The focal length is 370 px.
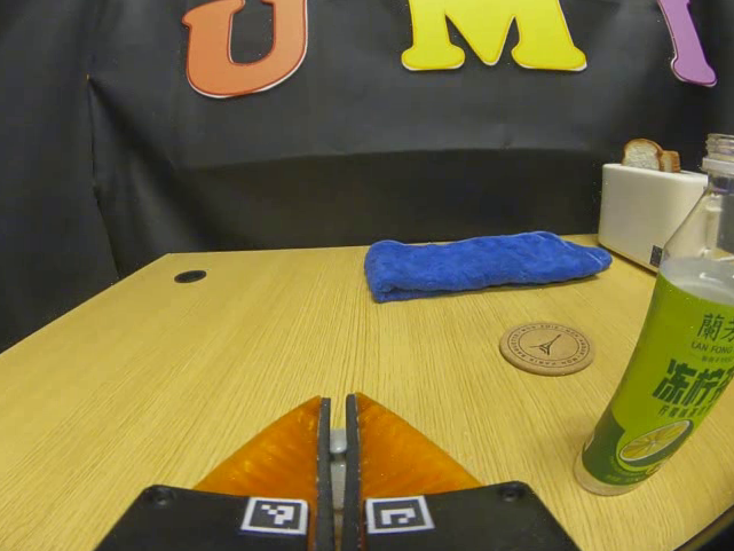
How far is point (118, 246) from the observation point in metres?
0.721

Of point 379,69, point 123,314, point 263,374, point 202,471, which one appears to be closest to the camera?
point 202,471

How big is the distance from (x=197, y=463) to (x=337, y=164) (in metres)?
0.552

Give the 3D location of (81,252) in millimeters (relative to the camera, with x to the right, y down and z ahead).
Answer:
(-642, -47, 645)

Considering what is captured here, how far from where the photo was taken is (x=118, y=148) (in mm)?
646

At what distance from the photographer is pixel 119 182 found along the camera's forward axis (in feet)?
2.193

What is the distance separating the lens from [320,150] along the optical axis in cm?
60.0

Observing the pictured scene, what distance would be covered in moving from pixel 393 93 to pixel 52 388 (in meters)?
0.669

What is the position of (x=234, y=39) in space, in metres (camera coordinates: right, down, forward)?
(-0.257, -0.534, 0.553)

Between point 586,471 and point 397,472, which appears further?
point 586,471

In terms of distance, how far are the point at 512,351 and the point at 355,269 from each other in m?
0.307

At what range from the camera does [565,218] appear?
23.37 inches

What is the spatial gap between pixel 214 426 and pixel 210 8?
857mm

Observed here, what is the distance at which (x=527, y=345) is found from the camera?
306 mm

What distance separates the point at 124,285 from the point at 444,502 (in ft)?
2.013

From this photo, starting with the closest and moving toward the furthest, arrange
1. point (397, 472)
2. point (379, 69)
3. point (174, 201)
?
point (397, 472), point (379, 69), point (174, 201)

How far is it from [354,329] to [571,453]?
0.822 feet

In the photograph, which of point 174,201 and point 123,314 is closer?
point 123,314

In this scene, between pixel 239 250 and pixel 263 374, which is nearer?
pixel 263 374

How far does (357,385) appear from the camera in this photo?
0.280 meters

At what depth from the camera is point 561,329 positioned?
1.064 ft

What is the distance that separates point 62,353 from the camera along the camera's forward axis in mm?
294

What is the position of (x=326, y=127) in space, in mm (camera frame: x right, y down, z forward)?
(-66, -292, 588)
